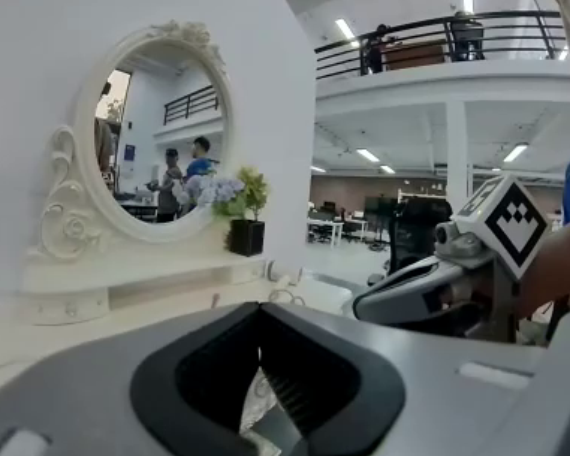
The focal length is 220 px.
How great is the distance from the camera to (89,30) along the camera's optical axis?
31.1 cm

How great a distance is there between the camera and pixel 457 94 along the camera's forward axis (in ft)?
6.831

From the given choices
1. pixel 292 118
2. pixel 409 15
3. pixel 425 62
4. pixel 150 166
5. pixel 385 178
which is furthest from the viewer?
pixel 385 178

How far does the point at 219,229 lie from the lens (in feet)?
2.645

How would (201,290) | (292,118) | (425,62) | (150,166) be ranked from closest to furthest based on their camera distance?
(150,166)
(201,290)
(292,118)
(425,62)

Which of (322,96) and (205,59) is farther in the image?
(322,96)

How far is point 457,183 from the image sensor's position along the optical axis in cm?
227.4

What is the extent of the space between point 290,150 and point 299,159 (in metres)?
0.108

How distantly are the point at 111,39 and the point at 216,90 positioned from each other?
0.401 meters

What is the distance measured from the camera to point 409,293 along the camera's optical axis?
0.182 meters

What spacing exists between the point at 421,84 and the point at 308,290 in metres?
3.033

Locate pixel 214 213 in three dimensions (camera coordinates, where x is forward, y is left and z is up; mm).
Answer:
(759, 245, 49)

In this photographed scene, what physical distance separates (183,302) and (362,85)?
3.372m

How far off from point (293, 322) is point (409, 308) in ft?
0.454

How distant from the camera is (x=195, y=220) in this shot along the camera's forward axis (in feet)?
2.332

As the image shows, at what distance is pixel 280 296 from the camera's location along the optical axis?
0.714 metres

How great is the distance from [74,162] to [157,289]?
1.421 ft

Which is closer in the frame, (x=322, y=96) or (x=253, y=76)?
(x=253, y=76)

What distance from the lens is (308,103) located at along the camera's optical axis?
1.256 meters

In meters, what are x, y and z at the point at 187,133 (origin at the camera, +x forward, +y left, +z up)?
(0.655, 0.320, 0.309)

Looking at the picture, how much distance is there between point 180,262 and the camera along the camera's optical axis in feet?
2.091

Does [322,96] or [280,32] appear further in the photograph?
[322,96]

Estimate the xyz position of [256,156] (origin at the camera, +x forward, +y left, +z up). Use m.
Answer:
(0.894, 0.116, 0.299)
